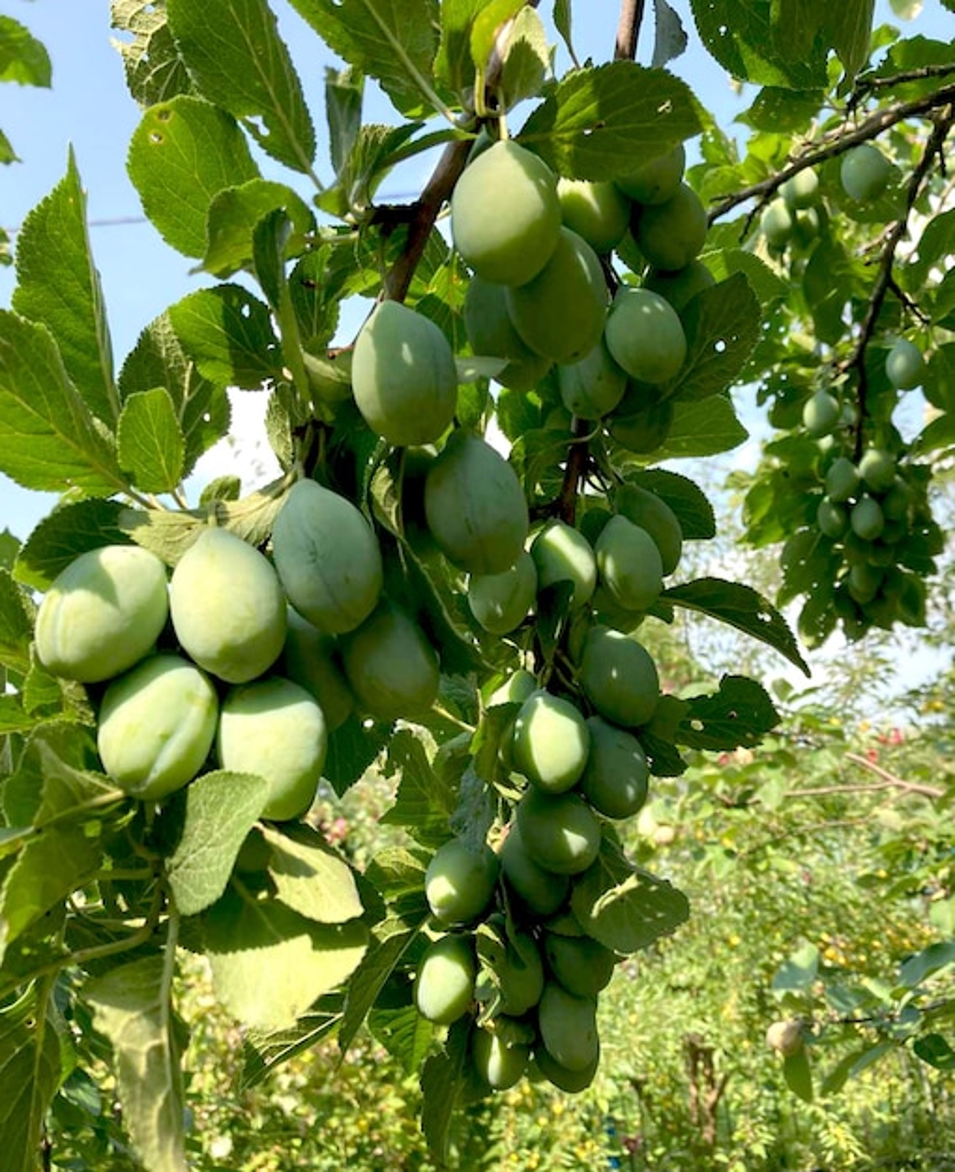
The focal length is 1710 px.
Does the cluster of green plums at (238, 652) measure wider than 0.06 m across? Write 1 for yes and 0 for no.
1
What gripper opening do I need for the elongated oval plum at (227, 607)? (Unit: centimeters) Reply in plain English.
Measured across, the elongated oval plum at (227, 607) comes to 2.9 cm.
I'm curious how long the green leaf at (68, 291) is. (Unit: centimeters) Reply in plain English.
The real-world length of the green leaf at (68, 291) comes to approximately 8.1 cm.
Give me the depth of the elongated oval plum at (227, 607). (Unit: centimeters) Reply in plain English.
From the lens, the elongated oval plum at (227, 607) is about 43.6 cm away.
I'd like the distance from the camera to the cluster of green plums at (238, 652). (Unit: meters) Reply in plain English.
Measured from the camera, the cluster of green plums at (238, 652) is 0.436 m away.
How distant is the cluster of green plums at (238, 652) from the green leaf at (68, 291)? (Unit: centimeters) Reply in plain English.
The vector from the green leaf at (68, 291) to the cluster of green plums at (238, 652) has a length of 14.0 cm.
